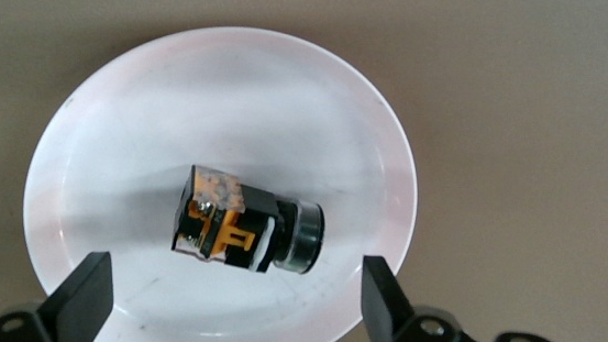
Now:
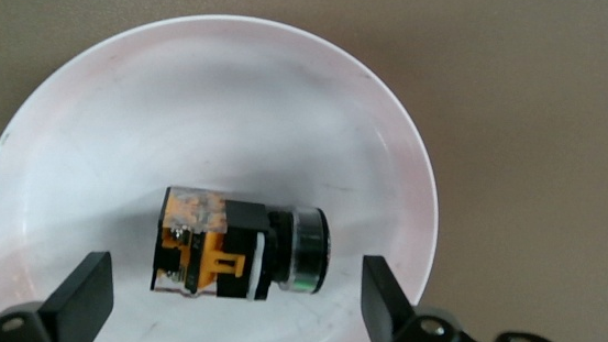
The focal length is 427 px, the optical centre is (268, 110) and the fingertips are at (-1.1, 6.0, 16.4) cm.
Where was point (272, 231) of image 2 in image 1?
[280, 217]
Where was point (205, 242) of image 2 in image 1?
[224, 217]
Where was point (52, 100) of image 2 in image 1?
[112, 75]
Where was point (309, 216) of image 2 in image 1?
[310, 209]
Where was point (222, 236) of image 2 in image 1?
[238, 215]
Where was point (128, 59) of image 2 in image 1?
[181, 52]
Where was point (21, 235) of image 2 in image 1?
[61, 186]
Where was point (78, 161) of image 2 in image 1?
[120, 129]
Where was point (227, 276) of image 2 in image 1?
[236, 248]
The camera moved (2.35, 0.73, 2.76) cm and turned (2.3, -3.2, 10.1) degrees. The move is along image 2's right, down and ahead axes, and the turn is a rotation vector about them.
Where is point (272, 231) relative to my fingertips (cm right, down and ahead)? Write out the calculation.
Match in image 1: (280, 217)
Lens distortion: small
Corrected for the turn = (280, 217) rotated by (-2.3, 3.2, -10.1) degrees = (324, 230)
Parallax in x = 324 - 272 = 52 px
Pixels from centre = 324 - 268 = 56 px
Depth = (focal length · move right - pixels from centre · move ahead) / parallax = (427 · 2.35 - 56 · 2.76) / 52 = (1003.45 - 154.56) / 52 = 848.89 / 52 = 16.3 cm
Right of the camera = (x - centre x) · depth / focal length = (272 - 268) · 16.3 / 427 = 0.2 cm
Down from the camera = (y - centre y) · depth / focal length = (231 - 110) · 16.3 / 427 = 4.6 cm
From the fingertips = (right, down, depth) - fingertips = (0.2, 4.6, 16.3) - (-1.1, 6.0, 16.4) = (1.3, -1.4, -0.1) cm
Would the fingertips close on that exact spot? maybe
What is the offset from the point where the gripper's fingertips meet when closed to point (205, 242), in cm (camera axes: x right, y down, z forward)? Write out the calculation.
Match in image 1: (224, 217)
Lens distortion: small
Corrected for the turn = (224, 217) rotated by (-2.3, 3.2, -10.1) degrees = (269, 239)
Parallax in x = 269 - 205 = 64 px
Pixels from centre = 269 - 268 = 1 px
Depth = (focal length · move right - pixels from centre · move ahead) / parallax = (427 · 2.35 - 1 · 2.76) / 64 = (1003.45 - 2.76) / 64 = 1000.69 / 64 = 15.6 cm
Right of the camera = (x - centre x) · depth / focal length = (205 - 268) · 15.6 / 427 = -2.3 cm
Down from the camera = (y - centre y) · depth / focal length = (242 - 110) · 15.6 / 427 = 4.8 cm
From the fingertips = (right, down, depth) - fingertips = (-2.3, 4.8, 15.6) - (-1.1, 6.0, 16.4) = (-1.2, -1.2, -0.8) cm
Would the fingertips close on that exact spot? maybe
